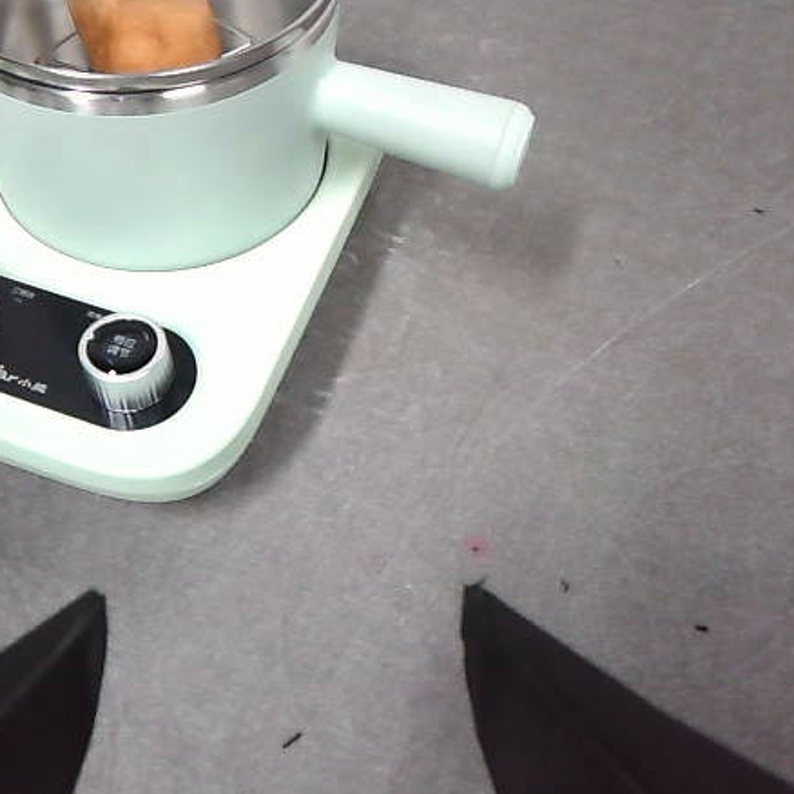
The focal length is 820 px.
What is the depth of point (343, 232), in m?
0.375
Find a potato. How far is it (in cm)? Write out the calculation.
Position in the image: (142, 24)
Edge pixels: (78, 30), (220, 30)
Span in the image = 220 − 78 = 142 px
Actual span ≈ 5.8 cm
Distance = focal length × actual span / span in the image = 820 × 5.8 / 142 = 33.5 cm
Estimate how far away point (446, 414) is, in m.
0.377
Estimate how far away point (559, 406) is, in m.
0.379
